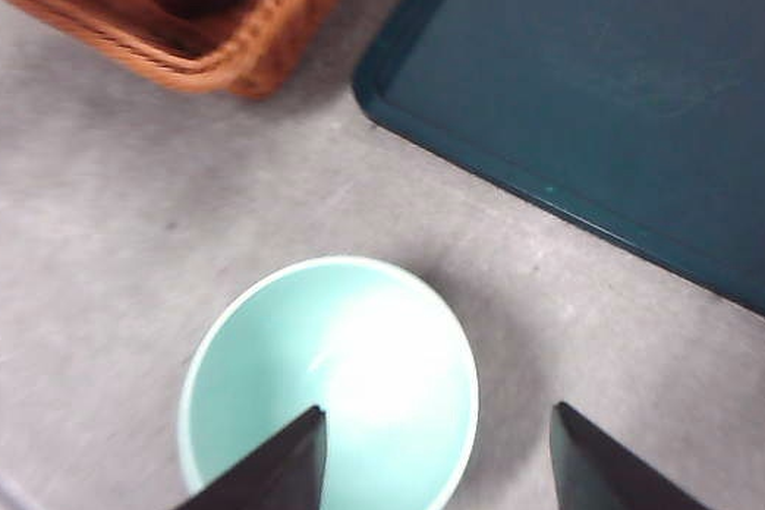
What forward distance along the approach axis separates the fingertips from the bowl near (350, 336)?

About 7.1 inches.

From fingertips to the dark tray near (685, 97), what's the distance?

About 10.2 inches.

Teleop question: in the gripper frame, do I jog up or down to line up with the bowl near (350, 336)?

Down.

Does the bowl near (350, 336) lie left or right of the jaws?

Left.

